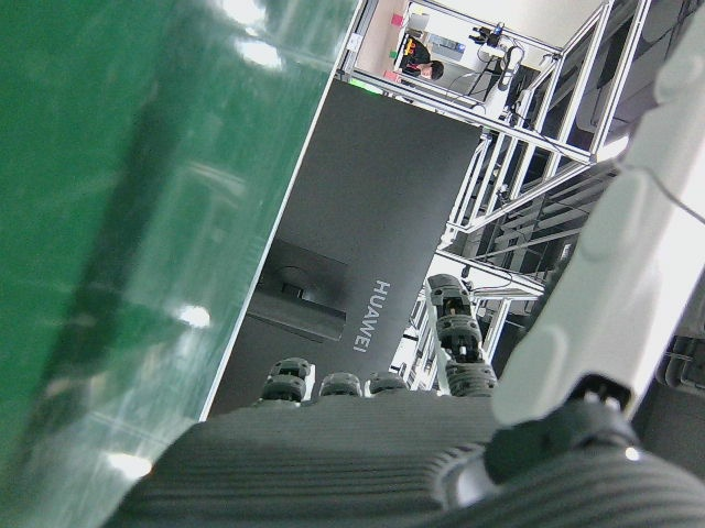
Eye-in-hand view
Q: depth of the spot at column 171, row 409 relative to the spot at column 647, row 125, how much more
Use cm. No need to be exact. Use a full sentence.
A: With the spot at column 647, row 125 set to zero depth, the spot at column 171, row 409 sits at 12 cm.
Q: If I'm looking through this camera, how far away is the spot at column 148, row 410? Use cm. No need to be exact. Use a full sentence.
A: The spot at column 148, row 410 appears at a camera distance of 17 cm.
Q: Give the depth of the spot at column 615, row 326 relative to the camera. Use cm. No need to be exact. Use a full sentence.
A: Relative to the camera, the spot at column 615, row 326 sits at a depth of 7 cm.
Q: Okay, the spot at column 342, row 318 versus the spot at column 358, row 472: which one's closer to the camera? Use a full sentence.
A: Between the spot at column 342, row 318 and the spot at column 358, row 472, the lens is nearest to the spot at column 358, row 472.
